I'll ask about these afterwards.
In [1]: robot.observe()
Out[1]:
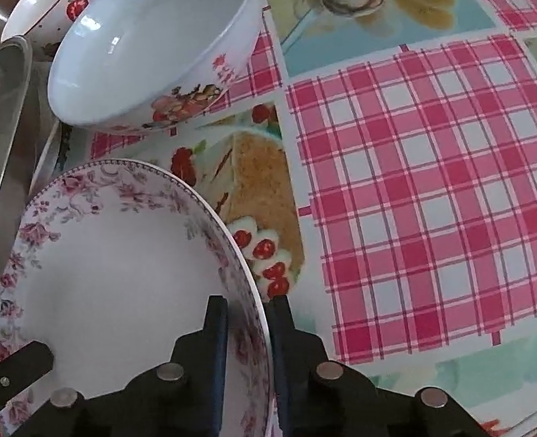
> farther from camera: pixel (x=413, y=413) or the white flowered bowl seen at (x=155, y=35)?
white flowered bowl seen at (x=155, y=35)
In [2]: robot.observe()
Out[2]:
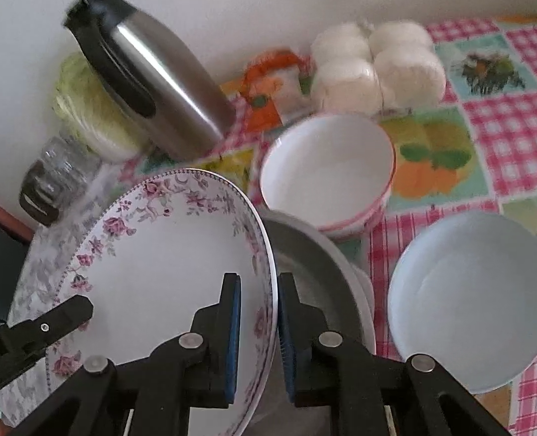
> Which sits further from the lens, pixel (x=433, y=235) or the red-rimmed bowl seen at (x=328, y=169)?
red-rimmed bowl seen at (x=328, y=169)
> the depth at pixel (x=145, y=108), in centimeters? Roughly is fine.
30
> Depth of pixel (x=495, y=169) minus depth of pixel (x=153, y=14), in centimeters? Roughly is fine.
-19
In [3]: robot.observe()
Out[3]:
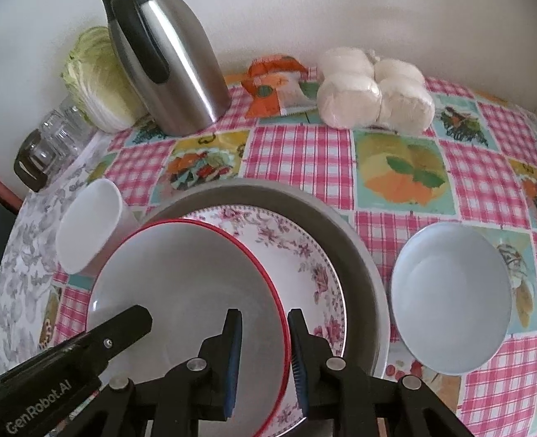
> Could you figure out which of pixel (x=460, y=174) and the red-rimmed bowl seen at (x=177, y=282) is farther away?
pixel (x=460, y=174)
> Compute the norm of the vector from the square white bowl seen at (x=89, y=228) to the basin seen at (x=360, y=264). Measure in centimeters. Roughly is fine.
32
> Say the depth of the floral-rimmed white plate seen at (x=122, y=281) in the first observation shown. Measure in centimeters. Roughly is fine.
15
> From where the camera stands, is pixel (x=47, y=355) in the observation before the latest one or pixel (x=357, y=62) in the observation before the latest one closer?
pixel (x=47, y=355) in the observation before the latest one
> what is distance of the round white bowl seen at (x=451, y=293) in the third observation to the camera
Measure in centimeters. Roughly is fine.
17
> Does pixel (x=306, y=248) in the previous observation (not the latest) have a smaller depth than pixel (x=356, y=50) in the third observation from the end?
No.
